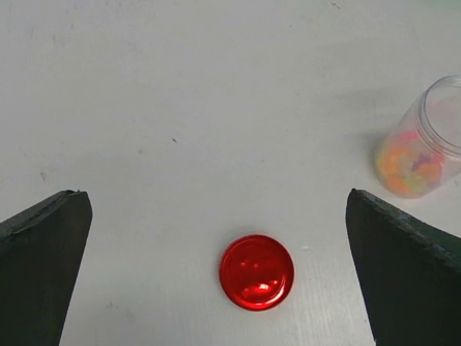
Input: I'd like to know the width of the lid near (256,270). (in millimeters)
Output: 64 millimeters.
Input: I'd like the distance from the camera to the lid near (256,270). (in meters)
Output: 0.387 meters.
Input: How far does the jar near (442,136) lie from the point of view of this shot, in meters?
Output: 0.315 meters.
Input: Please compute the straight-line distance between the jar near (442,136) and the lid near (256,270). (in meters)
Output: 0.185 meters.
